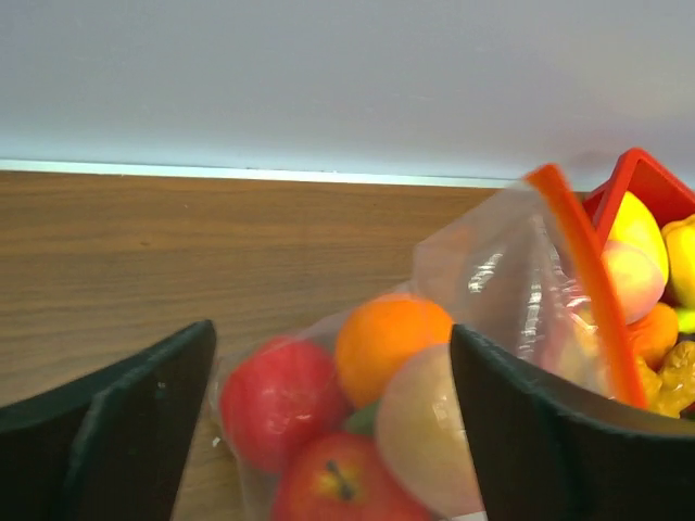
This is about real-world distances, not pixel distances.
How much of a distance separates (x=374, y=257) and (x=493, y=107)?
0.166 meters

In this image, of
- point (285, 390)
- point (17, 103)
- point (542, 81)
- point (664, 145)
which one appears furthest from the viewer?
point (664, 145)

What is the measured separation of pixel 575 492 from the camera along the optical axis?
0.064 m

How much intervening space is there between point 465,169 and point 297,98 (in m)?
0.213

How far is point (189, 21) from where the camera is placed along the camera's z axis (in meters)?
0.246

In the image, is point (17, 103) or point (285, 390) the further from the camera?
point (17, 103)

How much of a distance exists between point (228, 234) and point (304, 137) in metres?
0.105

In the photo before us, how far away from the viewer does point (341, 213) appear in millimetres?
382

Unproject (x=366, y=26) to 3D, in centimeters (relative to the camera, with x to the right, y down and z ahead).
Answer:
(0.8, -15.1, 26.7)

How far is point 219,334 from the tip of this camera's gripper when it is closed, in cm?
19.0

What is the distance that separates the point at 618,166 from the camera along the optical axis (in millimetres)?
413

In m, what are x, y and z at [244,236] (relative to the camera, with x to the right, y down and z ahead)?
(-0.090, -0.023, 0.346)

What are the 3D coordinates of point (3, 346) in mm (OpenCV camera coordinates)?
(-225, 53, 269)

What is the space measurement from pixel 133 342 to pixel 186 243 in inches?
3.24

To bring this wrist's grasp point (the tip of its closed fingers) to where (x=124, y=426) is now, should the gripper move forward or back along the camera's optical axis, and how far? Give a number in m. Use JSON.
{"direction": "back", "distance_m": 0.061}

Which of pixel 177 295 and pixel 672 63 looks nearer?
pixel 177 295

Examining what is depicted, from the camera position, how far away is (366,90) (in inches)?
12.67

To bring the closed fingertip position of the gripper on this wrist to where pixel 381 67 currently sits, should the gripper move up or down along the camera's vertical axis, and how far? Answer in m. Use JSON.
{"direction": "up", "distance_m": 0.165}

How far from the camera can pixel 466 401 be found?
0.120 m

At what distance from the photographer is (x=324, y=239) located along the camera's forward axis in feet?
1.206

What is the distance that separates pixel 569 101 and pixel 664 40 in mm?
74

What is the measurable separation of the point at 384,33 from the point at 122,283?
0.252m

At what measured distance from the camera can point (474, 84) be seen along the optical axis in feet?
1.089

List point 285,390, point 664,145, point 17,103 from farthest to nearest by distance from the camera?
point 664,145
point 17,103
point 285,390

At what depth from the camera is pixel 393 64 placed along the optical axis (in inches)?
11.84

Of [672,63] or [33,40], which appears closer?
[33,40]

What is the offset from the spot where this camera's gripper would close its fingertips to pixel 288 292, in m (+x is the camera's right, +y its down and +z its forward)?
(-0.045, -0.002, 0.192)
